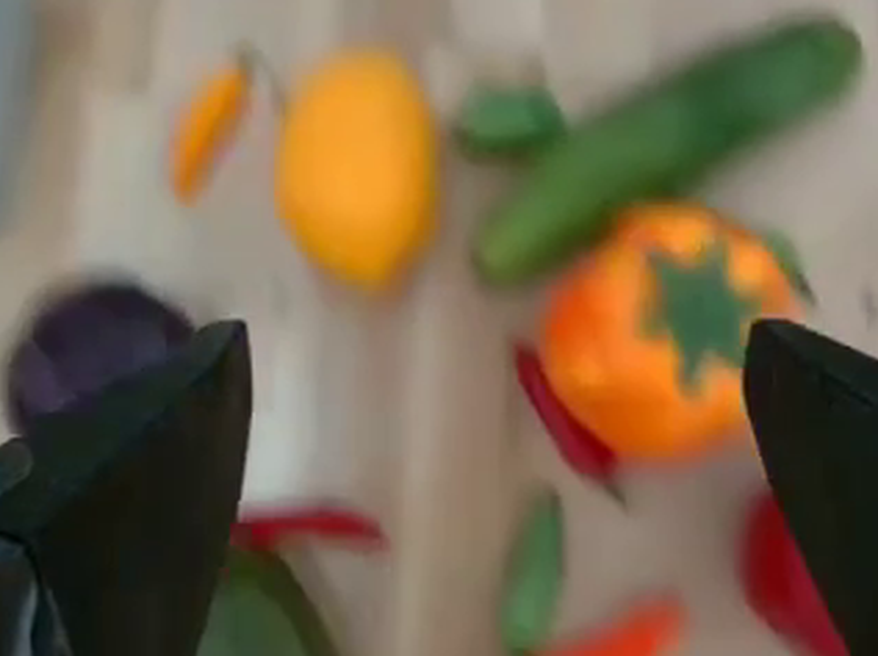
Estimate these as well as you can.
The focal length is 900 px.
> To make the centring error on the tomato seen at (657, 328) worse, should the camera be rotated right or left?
left
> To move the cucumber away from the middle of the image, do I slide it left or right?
right
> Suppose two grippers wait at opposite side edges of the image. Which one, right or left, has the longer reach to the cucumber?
left
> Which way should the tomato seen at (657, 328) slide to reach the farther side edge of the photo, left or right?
left
